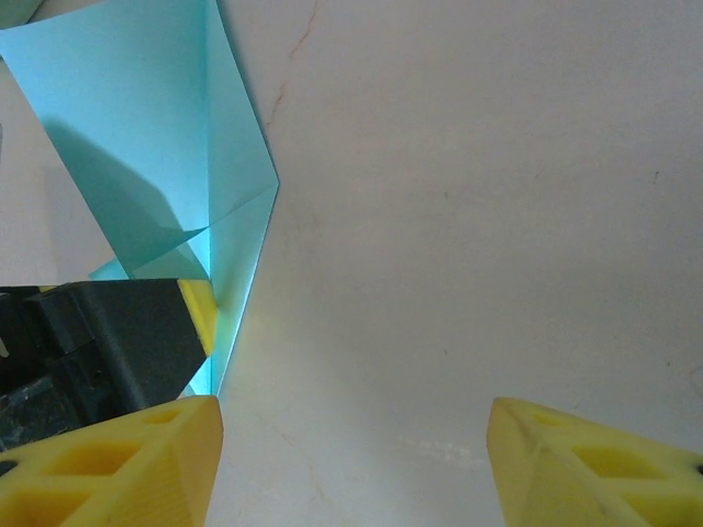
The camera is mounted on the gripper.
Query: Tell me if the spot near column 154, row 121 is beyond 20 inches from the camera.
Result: no
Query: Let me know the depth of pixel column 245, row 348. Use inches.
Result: 8.0 inches
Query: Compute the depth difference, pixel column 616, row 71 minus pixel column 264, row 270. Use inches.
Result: -3.4 inches
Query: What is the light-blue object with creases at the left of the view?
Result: It is a folded piece of paper.
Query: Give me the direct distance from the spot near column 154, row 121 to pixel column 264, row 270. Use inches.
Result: 3.8 inches
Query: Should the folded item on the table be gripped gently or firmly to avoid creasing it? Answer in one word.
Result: Gently
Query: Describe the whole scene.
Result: A folded light-blue sheet of paper lies on a pale, slightly marked surface at the left. A black object with a yellow tip reaches in from the left edge over the paper. Two yellow gripper fingers show at the bottom corners, and most of the right side of the surface is empty.
